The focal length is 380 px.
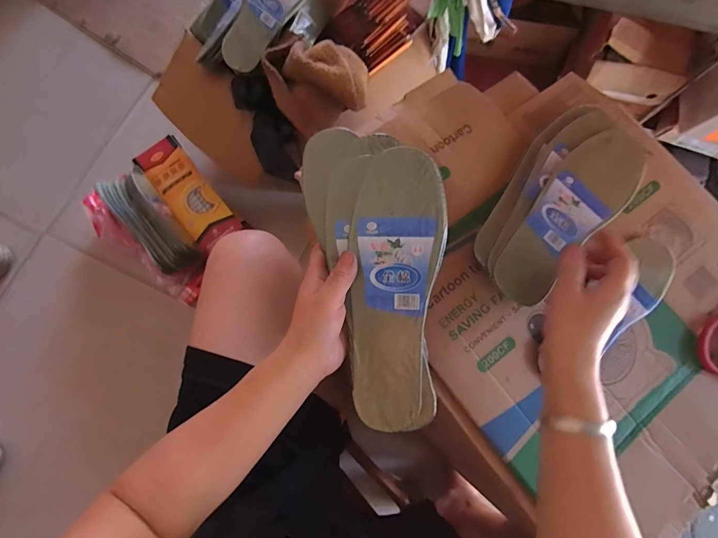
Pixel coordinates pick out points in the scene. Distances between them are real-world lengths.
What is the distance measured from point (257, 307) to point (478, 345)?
28.5 cm

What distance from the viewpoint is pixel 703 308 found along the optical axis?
44.8 centimetres

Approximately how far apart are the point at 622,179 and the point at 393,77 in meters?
0.50

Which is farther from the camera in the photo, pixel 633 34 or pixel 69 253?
pixel 69 253

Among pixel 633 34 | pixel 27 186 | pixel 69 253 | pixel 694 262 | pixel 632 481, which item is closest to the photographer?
pixel 632 481

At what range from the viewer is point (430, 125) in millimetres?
458

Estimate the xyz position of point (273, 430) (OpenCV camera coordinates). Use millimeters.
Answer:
(-78, 148, 346)

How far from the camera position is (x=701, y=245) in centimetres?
46.2

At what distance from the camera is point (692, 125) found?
2.509 ft

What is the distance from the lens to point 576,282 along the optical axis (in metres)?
0.34

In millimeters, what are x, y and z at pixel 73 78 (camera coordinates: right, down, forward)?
(-778, -521, 995)

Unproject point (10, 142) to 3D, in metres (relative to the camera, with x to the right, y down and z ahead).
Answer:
(-0.958, -0.348, 1.001)

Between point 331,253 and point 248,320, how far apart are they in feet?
0.67

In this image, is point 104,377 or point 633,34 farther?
point 104,377

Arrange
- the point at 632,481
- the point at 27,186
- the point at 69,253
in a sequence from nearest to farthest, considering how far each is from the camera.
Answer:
the point at 632,481, the point at 69,253, the point at 27,186

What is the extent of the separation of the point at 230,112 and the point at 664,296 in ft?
2.51

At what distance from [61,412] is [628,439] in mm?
1094

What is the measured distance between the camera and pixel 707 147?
890 millimetres

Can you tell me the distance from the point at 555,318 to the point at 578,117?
26.8 cm

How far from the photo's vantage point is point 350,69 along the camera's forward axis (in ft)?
1.92

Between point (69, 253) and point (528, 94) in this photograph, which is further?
point (69, 253)

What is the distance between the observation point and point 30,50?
996 millimetres

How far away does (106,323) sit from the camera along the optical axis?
90.4 cm
